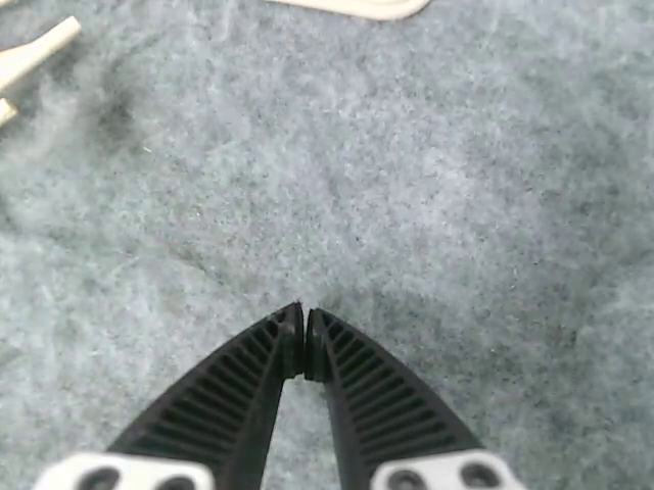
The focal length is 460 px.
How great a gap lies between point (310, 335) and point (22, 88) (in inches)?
5.13

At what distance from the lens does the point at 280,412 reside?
13.6cm

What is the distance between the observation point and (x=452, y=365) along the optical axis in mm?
138

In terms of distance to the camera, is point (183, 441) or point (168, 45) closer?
point (183, 441)

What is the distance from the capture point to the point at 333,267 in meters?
0.144

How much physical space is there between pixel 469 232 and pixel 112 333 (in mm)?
114

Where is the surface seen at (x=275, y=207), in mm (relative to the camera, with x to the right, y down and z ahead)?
(-20, -12, 147)

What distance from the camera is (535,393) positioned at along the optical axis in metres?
0.135

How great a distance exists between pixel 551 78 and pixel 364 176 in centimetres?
6.9

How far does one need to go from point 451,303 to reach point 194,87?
0.109m

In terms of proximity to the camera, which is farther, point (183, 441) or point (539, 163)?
point (539, 163)

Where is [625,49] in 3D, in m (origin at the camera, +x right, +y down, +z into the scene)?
(0.095, -0.064, 0.152)

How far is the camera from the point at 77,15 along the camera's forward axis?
0.161m

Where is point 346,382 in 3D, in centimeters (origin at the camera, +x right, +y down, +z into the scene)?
(0.2, 3.0, 10.0)

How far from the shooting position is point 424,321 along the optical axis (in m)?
0.140

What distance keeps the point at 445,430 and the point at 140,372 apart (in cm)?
9.7

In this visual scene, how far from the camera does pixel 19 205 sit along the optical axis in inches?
5.88

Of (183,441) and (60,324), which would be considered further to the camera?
(60,324)

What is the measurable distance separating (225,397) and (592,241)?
11.7 centimetres

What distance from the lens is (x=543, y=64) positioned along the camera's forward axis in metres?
0.152

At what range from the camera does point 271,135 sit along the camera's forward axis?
0.495ft
